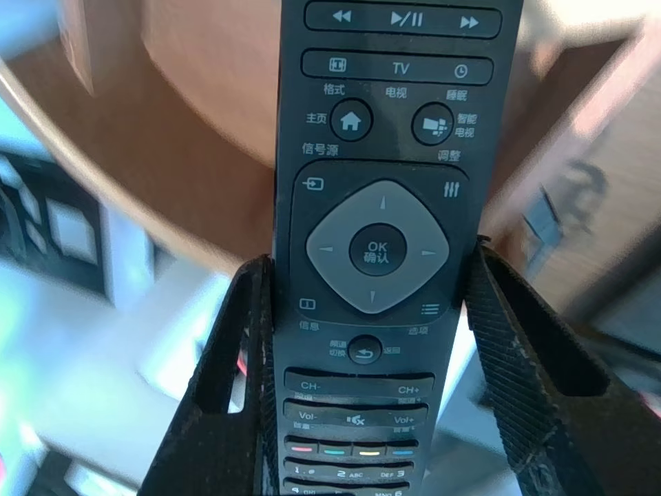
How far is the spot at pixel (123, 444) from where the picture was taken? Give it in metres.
0.222 m
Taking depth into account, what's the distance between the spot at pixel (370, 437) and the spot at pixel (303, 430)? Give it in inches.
0.7 in
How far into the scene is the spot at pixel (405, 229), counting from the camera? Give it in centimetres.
9.7 cm
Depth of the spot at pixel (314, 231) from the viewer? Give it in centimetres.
9.8 cm
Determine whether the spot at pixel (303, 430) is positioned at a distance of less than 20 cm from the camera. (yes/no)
yes
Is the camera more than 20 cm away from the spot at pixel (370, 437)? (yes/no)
no
